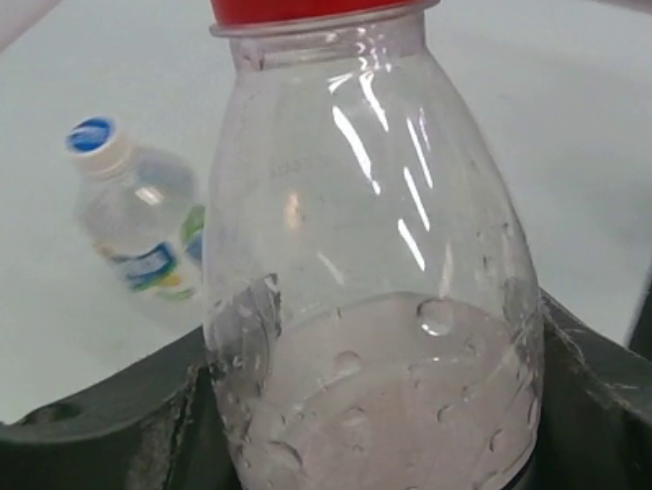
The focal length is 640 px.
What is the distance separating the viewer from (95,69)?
2.265 ft

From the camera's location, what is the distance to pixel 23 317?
0.536m

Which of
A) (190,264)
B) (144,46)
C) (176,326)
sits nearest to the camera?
(190,264)

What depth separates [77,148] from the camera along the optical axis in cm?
34.8

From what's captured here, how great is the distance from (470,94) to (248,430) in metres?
0.540

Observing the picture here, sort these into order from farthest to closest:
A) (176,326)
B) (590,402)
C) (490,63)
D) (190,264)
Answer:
1. (490,63)
2. (176,326)
3. (190,264)
4. (590,402)

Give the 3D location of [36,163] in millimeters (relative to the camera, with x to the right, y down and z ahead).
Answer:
(-268, -77, 628)

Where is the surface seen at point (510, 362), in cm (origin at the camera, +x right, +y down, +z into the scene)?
(2.7, 1.7, 9.3)

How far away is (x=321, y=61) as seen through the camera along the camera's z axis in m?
0.088

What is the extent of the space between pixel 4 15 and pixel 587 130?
62.0 centimetres

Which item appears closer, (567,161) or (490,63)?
(567,161)

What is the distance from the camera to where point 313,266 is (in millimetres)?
87

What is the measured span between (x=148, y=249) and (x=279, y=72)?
1.020 feet

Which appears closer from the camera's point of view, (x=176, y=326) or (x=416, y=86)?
(x=416, y=86)

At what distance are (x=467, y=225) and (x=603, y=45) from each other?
0.593 metres

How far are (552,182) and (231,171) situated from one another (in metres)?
0.472

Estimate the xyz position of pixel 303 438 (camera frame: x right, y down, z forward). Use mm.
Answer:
(-3, 26, 89)

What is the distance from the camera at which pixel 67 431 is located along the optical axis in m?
0.071

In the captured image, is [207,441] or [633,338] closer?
[207,441]

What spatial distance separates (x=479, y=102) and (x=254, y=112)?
52.3cm

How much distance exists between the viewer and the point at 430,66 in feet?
0.307

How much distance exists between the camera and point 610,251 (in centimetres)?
47.6

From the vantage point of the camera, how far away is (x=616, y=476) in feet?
0.232
